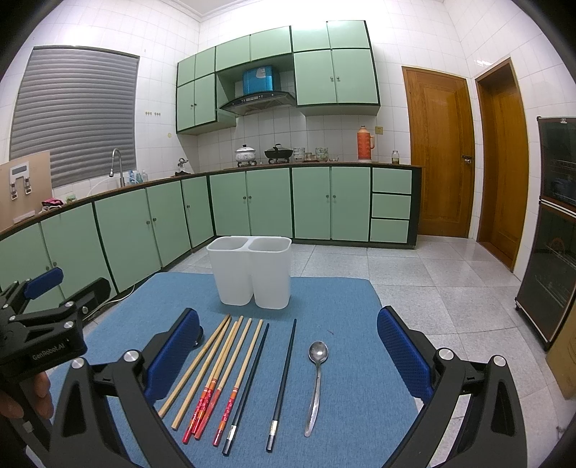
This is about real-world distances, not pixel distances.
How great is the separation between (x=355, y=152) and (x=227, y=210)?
5.033 ft

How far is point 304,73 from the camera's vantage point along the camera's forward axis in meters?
1.64

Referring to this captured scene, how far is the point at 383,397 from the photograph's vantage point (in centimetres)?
20.7

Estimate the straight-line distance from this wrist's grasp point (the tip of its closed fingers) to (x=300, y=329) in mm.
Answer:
245

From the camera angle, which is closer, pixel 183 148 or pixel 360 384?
pixel 360 384

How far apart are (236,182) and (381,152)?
1.59 meters

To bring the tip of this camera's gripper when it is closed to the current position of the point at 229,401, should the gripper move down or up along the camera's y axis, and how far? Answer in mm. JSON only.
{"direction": "down", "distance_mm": 154}

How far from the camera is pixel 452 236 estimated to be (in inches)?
85.61

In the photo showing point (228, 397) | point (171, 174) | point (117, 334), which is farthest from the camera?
point (171, 174)

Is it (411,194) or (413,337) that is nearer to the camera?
(413,337)

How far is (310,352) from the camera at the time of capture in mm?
290

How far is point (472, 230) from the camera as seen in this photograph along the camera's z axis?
6.630 ft

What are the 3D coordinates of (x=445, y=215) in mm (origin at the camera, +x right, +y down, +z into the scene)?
(1856, -355, 2121)

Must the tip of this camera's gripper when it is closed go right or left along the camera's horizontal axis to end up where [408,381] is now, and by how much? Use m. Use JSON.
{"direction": "right", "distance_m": 0.048}

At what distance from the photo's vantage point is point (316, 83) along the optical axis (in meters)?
1.65

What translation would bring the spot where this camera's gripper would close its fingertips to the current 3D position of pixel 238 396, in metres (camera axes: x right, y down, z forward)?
(-0.063, 0.153, 0.096)

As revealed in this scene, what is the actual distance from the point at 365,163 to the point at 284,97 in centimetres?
103.2

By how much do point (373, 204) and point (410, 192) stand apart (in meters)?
0.37

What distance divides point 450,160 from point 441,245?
996mm

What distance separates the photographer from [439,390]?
45 millimetres

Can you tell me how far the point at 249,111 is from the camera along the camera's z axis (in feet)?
7.41

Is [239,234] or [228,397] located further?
[239,234]

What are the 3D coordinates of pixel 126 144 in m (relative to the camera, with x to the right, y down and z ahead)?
(-1.614, -1.003, 1.586)

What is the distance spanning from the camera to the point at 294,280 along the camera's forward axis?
0.51 metres

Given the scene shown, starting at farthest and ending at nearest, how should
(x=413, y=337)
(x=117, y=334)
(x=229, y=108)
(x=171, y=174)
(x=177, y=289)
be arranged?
1. (x=171, y=174)
2. (x=229, y=108)
3. (x=177, y=289)
4. (x=117, y=334)
5. (x=413, y=337)

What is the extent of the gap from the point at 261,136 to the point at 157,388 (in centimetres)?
273.0

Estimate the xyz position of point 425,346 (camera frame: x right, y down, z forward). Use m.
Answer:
(0.054, 0.040, 0.069)
